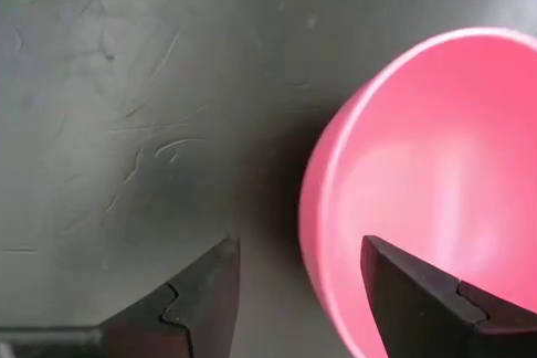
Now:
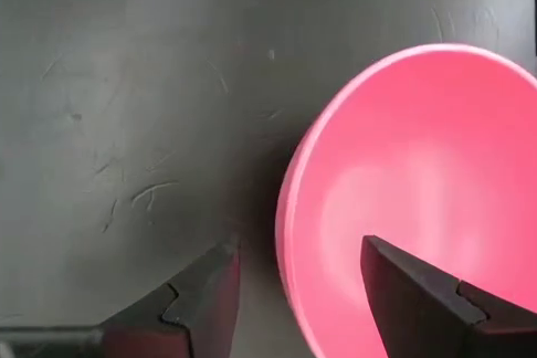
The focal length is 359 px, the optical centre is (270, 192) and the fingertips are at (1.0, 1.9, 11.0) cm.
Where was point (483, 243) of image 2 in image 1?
[498, 241]
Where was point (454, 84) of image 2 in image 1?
[497, 75]
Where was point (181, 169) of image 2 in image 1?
[208, 127]
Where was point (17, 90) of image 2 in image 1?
[52, 21]
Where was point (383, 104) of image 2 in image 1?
[424, 86]
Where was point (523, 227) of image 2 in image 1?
out of view
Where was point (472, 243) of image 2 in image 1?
[485, 239]
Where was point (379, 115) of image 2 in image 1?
[417, 97]
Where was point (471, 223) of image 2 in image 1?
[488, 220]
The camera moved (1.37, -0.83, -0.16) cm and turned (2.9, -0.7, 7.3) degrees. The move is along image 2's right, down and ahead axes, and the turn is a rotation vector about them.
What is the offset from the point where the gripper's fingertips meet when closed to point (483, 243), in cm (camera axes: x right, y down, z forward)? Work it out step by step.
In image 1: (498, 241)
Lens distortion: small
Corrected for the turn = (498, 241) rotated by (-2.9, 0.7, -7.3) degrees = (511, 230)
Disparity in x = 511 - 483 = 28 px
Pixels from centre = 511 - 270 = 241 px
Depth = (focal length · move right - pixels from centre · move ahead) / disparity = (359 · 1.37 - 241 · (-0.16)) / 28 = (491.83 - (-38.56)) / 28 = 530.39 / 28 = 18.9 cm
Right of the camera ≈ 11.3 cm
Down from the camera ≈ 2.8 cm
From the fingertips = (right, down, depth) - fingertips = (11.3, 2.8, 18.9) - (1.0, 1.9, 11.0) = (10.3, 0.9, 7.9) cm
Between the fingers? no
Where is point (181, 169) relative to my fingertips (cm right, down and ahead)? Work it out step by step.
In image 1: (208, 127)
Lens distortion: small
Corrected for the turn = (208, 127) rotated by (-2.9, 0.7, -7.3) degrees = (206, 154)
Disparity in x = 206 - 181 = 25 px
Pixels from centre = 206 - 270 = -64 px
Depth = (focal length · move right - pixels from centre · move ahead) / disparity = (359 · 1.37 - (-64) · (-0.16)) / 25 = (491.83 - 10.24) / 25 = 481.59 / 25 = 19.3 cm
Right of the camera = (x - centre x) · depth / focal length = (181 - 270) · 19.3 / 359 = -4.8 cm
Down from the camera = (y - centre y) · depth / focal length = (169 - 192) · 19.3 / 359 = -1.2 cm
From the fingertips = (right, down, depth) - fingertips = (-4.8, -1.2, 19.3) - (1.0, 1.9, 11.0) = (-5.8, -3.1, 8.3) cm
Between the fingers? no
